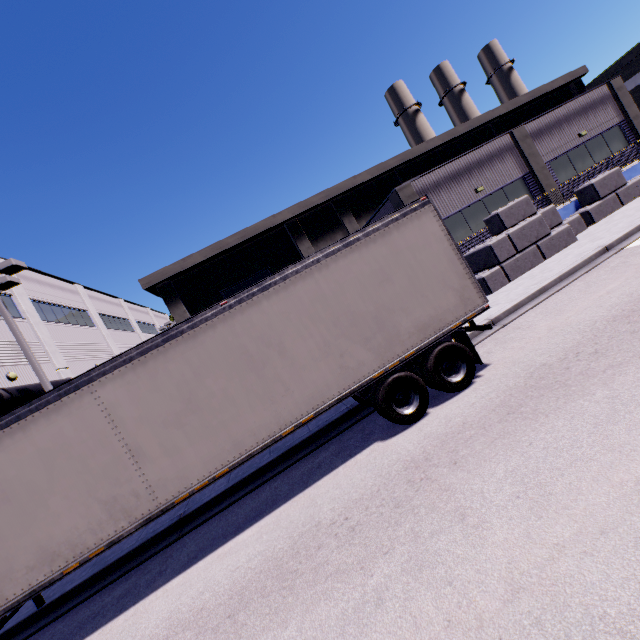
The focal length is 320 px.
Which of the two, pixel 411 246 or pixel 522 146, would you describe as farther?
pixel 522 146

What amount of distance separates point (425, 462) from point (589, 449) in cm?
218

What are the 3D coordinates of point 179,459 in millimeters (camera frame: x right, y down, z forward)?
(-2525, 2507, 5750)

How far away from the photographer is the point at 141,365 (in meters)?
5.78

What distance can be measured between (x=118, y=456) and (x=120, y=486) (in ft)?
1.67

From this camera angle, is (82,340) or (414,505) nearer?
(414,505)

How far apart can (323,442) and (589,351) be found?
5869 millimetres

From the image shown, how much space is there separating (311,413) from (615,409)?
4.51 meters

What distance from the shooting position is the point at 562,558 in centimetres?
279

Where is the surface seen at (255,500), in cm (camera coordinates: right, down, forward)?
(-145, 406, 720)

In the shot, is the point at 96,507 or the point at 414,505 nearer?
the point at 414,505

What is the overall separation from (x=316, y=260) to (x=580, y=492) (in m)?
5.15

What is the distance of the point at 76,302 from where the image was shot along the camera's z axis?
2520cm

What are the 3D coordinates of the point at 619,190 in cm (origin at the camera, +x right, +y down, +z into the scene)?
(1470, -636, 1571)

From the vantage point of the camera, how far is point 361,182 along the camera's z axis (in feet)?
79.7

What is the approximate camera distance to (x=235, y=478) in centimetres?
836

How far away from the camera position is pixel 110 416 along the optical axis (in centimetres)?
562

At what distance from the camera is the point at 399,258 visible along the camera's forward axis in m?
6.79

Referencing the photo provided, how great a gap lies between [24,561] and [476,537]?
22.8ft

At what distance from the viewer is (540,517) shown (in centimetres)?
325

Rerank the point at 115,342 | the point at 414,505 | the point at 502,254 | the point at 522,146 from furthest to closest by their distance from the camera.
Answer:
the point at 115,342, the point at 522,146, the point at 502,254, the point at 414,505

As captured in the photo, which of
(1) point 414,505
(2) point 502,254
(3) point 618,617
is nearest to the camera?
(3) point 618,617

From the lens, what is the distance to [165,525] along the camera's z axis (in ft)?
25.8
